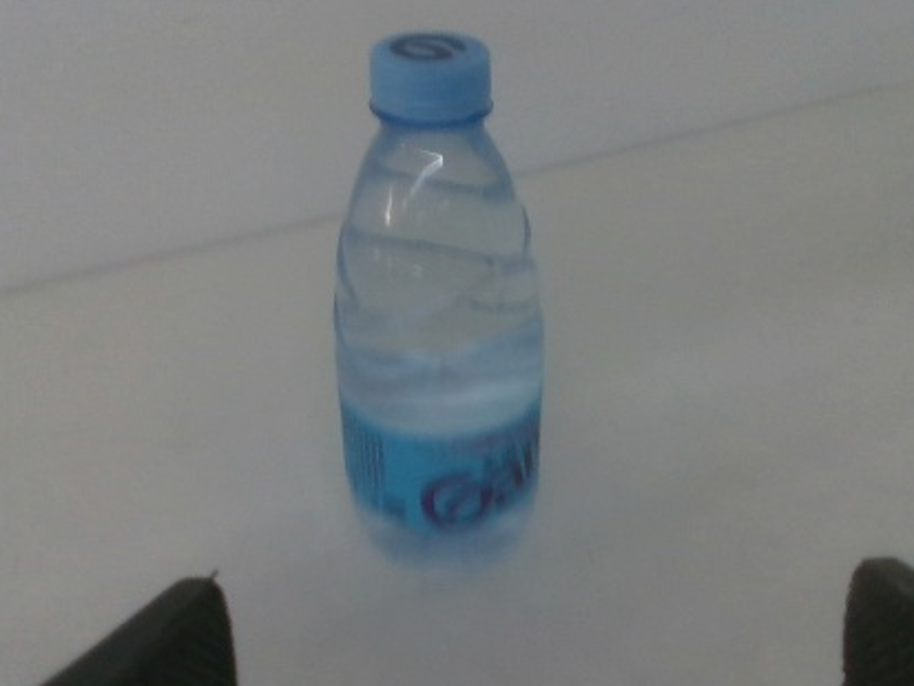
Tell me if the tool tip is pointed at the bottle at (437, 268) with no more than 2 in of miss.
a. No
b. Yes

b.

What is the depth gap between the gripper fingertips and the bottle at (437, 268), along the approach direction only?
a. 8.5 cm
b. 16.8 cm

b.

